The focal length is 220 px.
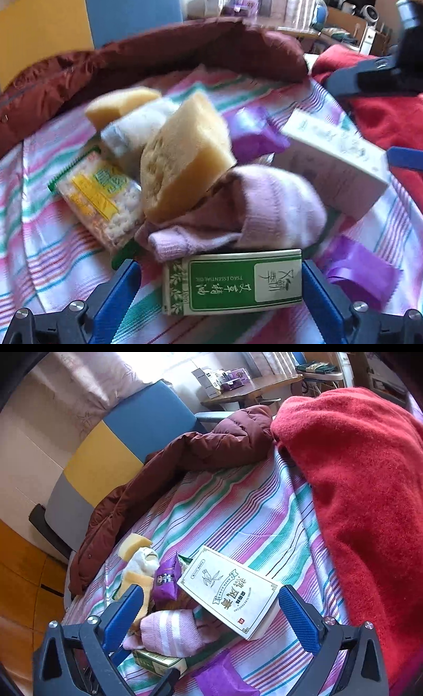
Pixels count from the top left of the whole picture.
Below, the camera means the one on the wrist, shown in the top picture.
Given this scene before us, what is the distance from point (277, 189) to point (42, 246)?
0.564 ft

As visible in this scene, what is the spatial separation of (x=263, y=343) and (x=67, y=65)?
49.8 cm

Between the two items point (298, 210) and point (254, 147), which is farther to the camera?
point (254, 147)

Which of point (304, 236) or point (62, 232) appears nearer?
point (304, 236)

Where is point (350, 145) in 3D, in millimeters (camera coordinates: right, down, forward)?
(111, -25, 149)

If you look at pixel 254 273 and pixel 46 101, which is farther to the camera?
pixel 46 101

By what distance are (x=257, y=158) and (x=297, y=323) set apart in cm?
12.1

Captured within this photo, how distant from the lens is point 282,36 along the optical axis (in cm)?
36.4

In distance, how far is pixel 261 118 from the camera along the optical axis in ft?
0.544

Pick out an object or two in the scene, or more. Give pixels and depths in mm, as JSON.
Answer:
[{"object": "green box", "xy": [233, 283], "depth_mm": 90}, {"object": "snack packet", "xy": [100, 196], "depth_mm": 140}, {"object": "pink sock", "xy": [258, 210], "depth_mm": 100}, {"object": "yellow sponge", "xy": [184, 154], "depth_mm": 114}]

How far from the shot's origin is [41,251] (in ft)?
0.392

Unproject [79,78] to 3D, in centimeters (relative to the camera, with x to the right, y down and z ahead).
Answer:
(-18.8, -14.2, 25.0)

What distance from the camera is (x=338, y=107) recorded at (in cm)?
25.9

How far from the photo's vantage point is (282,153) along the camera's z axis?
0.518 feet

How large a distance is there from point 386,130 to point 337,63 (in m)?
0.135

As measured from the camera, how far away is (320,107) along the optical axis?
0.286m

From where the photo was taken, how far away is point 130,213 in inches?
5.20

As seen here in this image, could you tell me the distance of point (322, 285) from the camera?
7.2 centimetres
